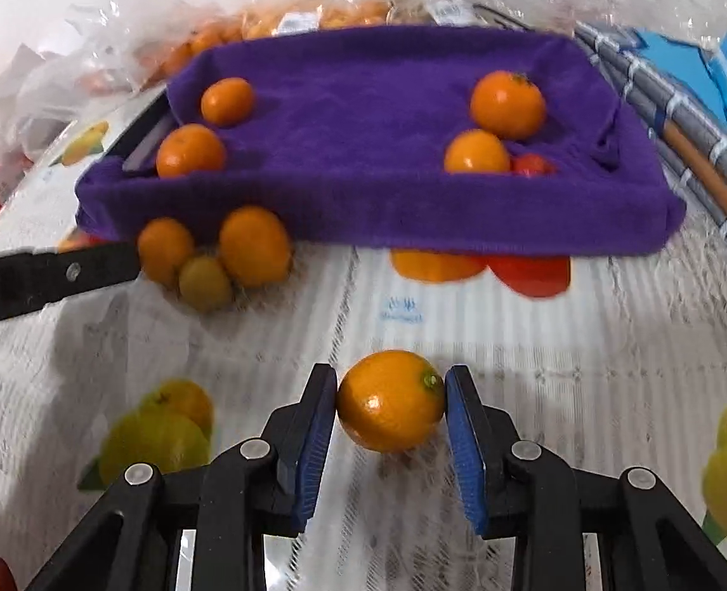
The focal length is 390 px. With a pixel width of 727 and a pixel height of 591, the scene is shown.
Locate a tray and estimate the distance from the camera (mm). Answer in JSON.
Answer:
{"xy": [149, 143], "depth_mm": 246}

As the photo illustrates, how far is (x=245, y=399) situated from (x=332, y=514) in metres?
0.056

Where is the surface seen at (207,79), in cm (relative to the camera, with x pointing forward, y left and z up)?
(28.2, 13.9, 18.5)

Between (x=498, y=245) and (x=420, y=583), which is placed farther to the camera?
(x=498, y=245)

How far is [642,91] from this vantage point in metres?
0.179

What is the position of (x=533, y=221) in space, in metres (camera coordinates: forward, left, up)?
(0.149, -0.070, 0.031)

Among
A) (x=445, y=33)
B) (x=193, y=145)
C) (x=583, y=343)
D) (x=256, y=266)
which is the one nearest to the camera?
(x=583, y=343)

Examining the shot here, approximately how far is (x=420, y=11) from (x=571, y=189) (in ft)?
0.885

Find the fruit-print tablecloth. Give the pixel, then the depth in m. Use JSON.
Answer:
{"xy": [606, 327], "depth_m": 0.138}

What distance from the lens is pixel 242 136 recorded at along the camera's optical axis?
9.52 inches

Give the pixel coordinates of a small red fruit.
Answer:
(533, 166)

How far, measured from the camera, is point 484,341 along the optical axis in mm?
145

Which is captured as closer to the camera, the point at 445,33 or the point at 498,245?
the point at 498,245

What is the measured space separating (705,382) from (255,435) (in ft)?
0.604

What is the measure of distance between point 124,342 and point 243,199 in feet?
0.303

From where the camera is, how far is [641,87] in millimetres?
179

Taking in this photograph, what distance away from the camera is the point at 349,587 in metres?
0.099

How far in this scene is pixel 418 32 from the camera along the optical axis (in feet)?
0.859

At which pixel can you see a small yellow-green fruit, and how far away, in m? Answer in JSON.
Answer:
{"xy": [204, 283], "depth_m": 0.157}

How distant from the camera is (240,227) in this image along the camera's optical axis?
0.158m

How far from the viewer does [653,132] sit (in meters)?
0.185
